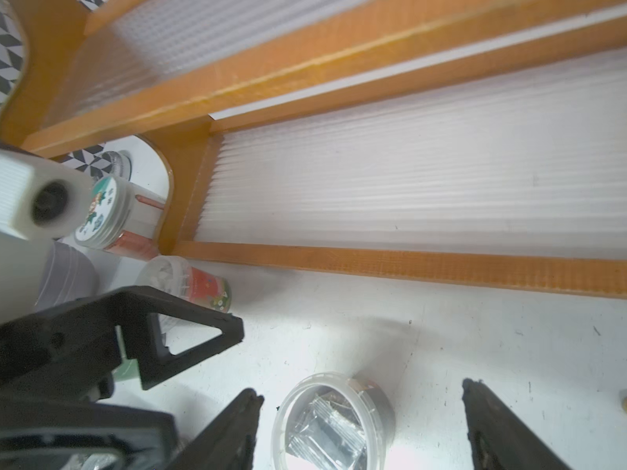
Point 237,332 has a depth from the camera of 19.7 cm.
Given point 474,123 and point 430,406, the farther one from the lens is point 474,123.
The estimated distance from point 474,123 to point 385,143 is 7.8 cm.
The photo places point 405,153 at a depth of 23.8 cm.
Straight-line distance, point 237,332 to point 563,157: 26.4 cm.
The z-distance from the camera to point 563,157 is 17.3 cm.
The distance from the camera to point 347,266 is 21.5 cm.
